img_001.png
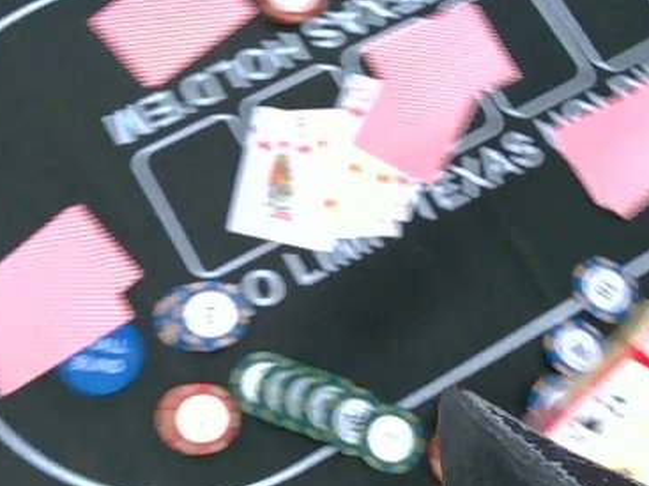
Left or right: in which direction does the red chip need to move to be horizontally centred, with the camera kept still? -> right
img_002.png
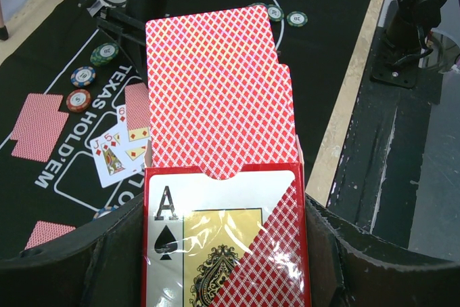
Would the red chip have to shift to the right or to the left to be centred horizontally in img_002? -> right
